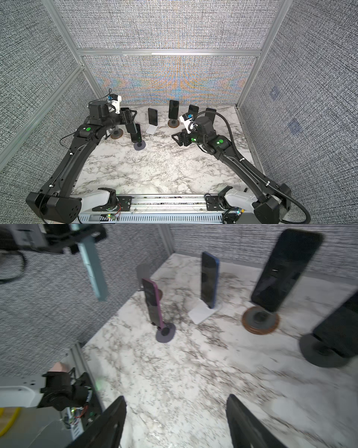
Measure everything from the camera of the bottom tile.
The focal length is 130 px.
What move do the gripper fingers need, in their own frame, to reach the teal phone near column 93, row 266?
Left: 133mm, then up: 84mm, then forward: 172mm
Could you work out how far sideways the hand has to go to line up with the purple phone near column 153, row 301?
Left: 53mm
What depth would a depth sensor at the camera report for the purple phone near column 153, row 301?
359mm
